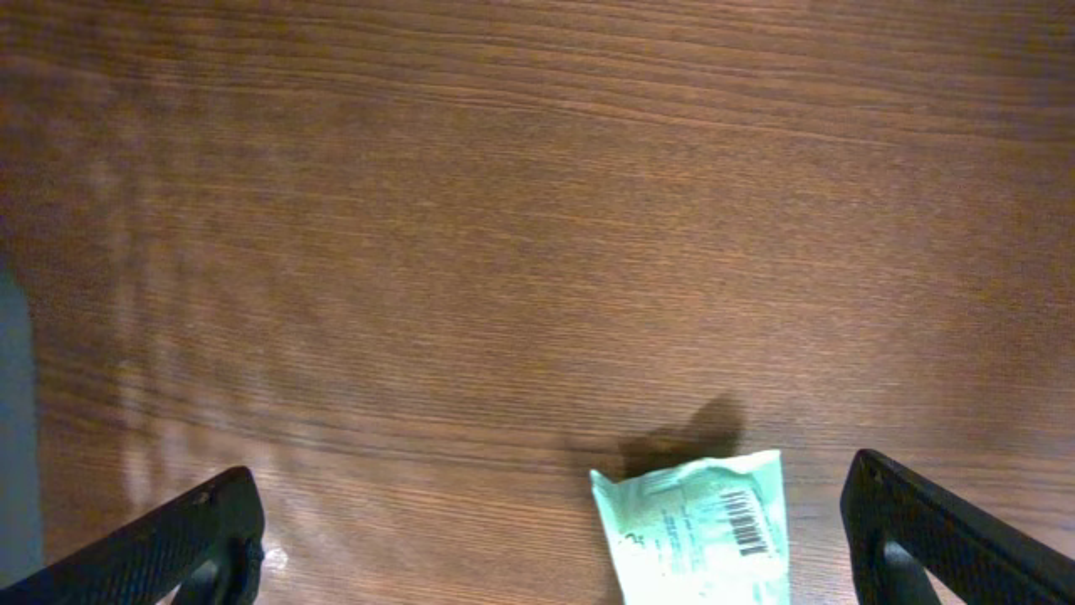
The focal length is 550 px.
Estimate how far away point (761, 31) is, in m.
0.23
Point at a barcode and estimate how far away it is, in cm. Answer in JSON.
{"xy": [741, 501], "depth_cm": 21.9}
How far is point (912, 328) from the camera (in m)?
0.23
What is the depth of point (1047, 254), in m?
0.23
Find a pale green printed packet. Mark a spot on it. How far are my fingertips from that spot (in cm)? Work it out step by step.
Where the fingertips would meet: at (533, 496), depth ≈ 9.5 cm
Pale green printed packet: at (692, 518), depth ≈ 21.6 cm
Ahead = object depth - fingertip depth = 21.6 - 9.5 = 12.1 cm
Right of the fingertips ≈ 6.2 cm
Down from the fingertips ≈ 5.2 cm
Distance = √(ahead² + right² + down²) = √(12.1² + 6.2² + 5.2²) = 14.6 cm
